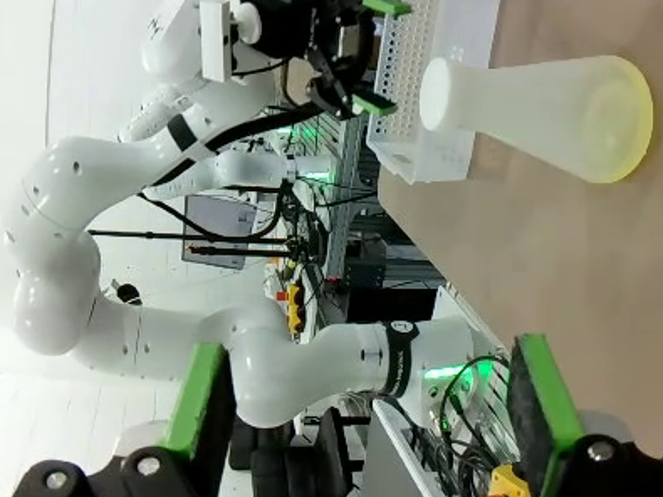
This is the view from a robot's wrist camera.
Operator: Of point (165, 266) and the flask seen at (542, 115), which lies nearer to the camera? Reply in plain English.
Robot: Comparing point (165, 266) and the flask seen at (542, 115), the smaller distance from the camera belongs to the flask seen at (542, 115).
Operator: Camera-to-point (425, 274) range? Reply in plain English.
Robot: Looking through the camera, point (425, 274) is about 227.2cm away.
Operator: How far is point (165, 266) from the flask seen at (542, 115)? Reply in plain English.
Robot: The real-world distance between point (165, 266) and the flask seen at (542, 115) is approximately 378.1cm.
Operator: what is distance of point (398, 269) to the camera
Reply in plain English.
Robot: The z-distance from the camera to point (398, 269) is 222.9cm.
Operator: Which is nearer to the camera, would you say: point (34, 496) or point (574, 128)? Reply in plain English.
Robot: Of point (34, 496) and point (574, 128), the shallower in depth is point (34, 496).
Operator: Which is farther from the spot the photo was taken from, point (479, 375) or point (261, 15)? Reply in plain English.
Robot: Of point (479, 375) and point (261, 15), the one farther from the camera is point (479, 375).
